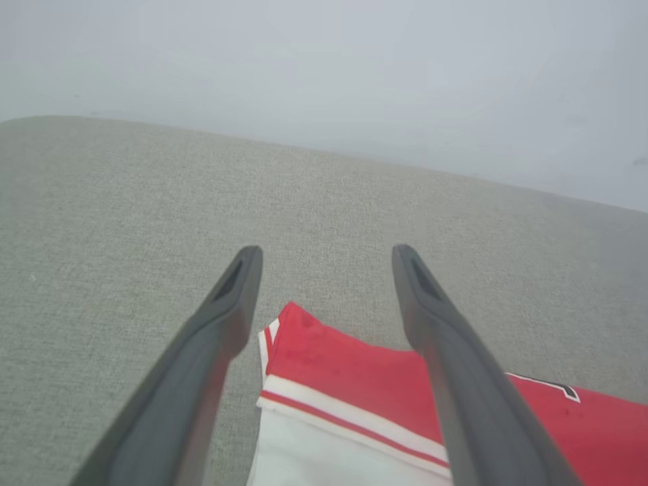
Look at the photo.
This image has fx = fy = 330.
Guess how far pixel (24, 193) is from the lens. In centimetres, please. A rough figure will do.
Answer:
Close to 30 cm.
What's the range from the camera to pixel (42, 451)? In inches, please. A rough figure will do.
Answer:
The depth is 7 in.
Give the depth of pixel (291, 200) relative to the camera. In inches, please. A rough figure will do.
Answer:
About 14 in.
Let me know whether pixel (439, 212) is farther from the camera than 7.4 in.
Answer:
yes
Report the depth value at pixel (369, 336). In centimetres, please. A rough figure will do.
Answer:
Roughly 24 cm.
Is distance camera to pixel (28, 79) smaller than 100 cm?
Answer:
yes
